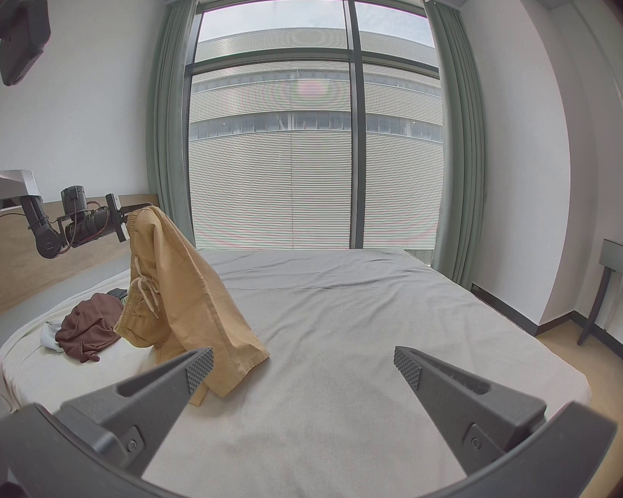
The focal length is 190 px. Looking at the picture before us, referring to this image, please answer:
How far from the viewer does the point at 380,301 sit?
0.725 meters

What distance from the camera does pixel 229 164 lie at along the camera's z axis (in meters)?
1.445

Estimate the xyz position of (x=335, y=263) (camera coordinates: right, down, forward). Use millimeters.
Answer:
(139, 87, 1152)

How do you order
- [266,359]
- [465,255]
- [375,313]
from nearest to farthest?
1. [266,359]
2. [375,313]
3. [465,255]

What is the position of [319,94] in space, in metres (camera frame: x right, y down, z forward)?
(0.078, -1.267, 1.347)

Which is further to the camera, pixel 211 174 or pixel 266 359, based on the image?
pixel 211 174

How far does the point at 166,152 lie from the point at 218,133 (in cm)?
45.4

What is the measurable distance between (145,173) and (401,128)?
2.128m

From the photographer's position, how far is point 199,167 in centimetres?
143.3

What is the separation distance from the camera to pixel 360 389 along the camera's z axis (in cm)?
35.0

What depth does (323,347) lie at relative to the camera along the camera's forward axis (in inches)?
19.05

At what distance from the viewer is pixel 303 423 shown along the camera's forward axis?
282 mm

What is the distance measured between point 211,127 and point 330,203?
120.5 cm

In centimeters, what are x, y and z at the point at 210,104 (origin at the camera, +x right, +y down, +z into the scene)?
(-84.9, -124.6, 131.0)

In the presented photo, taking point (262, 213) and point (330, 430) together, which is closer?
point (330, 430)

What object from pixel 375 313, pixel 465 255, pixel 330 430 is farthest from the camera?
pixel 465 255

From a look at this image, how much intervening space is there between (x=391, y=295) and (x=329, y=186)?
41.61 inches

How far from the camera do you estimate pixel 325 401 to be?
0.329 meters

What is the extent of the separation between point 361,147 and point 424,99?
31.30 inches

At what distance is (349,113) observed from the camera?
139.7cm

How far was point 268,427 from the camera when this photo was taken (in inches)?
10.63

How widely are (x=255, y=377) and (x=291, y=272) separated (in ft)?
2.162

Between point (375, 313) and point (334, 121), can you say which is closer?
point (375, 313)
